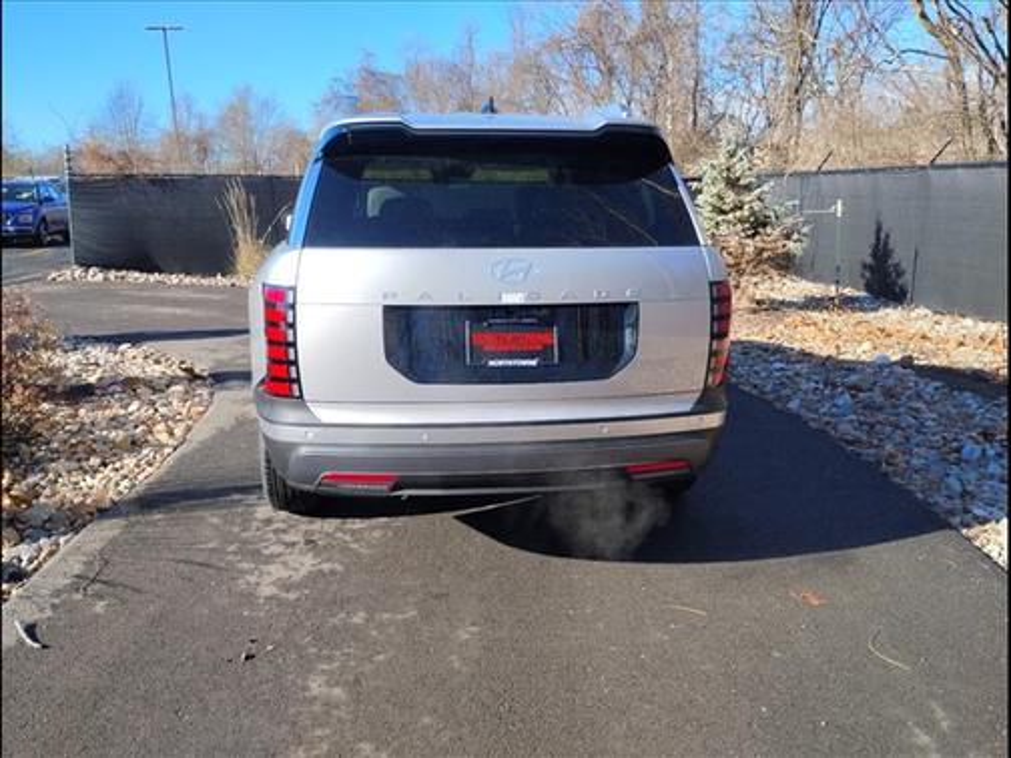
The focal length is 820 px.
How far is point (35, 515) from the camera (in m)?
3.37
